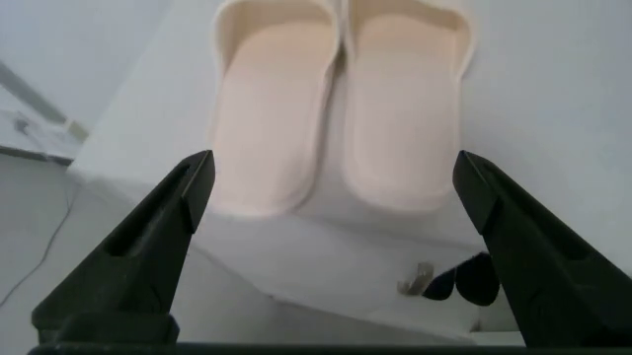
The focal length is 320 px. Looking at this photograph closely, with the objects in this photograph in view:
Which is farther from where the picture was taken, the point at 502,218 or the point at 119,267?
the point at 502,218

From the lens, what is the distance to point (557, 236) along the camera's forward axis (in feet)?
0.27

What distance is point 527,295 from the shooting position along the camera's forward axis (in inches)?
3.24

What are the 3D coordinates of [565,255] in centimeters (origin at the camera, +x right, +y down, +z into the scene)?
(6.2, 2.0, 7.9)

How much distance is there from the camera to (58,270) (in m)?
0.86

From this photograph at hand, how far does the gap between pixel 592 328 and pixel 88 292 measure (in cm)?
9.9

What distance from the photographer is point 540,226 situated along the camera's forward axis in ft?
0.28

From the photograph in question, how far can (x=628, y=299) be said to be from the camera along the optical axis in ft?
0.21

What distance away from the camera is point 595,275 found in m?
0.07

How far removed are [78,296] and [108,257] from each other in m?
0.01

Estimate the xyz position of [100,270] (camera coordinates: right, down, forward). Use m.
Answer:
(-0.046, 0.020, 0.068)

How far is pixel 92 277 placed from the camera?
6.7 cm

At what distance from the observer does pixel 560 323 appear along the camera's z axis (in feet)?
0.23

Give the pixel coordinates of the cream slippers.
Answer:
[276, 108]
